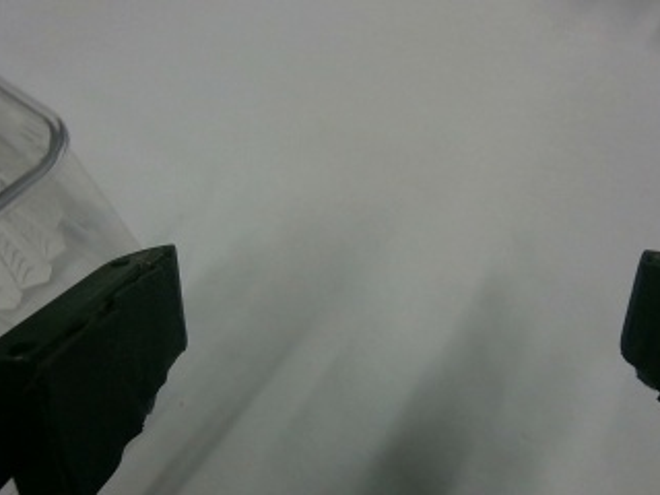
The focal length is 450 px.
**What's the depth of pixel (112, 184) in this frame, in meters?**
Around 0.179 meters.

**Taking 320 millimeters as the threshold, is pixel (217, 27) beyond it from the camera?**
No.

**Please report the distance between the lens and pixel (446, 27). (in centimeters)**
Around 23.0 centimeters.

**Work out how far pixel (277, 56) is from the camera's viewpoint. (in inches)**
Around 8.5 inches.

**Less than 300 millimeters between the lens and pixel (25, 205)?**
Yes.

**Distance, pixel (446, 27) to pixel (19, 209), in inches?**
Around 8.3 inches.

